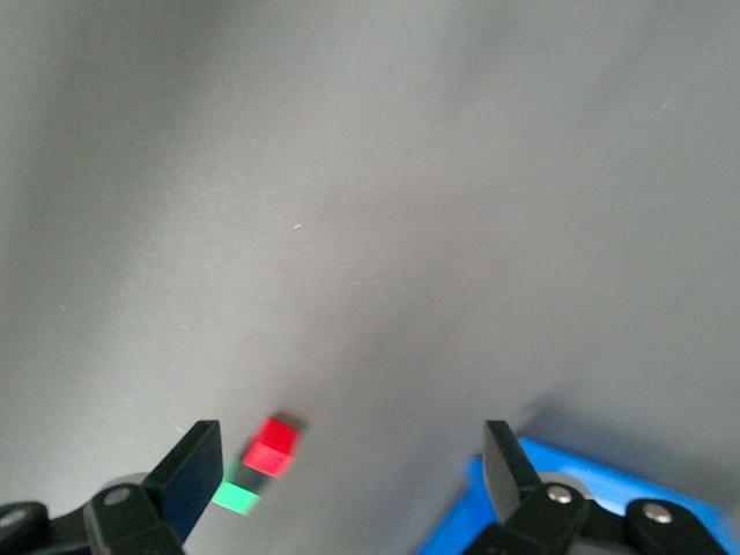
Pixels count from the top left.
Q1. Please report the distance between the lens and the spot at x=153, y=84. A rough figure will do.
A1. about 322 millimeters

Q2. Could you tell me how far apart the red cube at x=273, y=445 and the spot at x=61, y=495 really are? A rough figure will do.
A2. about 275 millimeters

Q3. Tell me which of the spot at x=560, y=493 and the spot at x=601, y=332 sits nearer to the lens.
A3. the spot at x=560, y=493

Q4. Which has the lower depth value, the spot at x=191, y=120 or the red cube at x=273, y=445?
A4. the spot at x=191, y=120

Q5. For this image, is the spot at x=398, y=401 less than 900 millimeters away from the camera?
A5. yes

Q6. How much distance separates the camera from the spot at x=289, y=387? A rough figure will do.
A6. about 442 millimeters

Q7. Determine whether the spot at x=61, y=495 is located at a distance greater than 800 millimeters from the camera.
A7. no

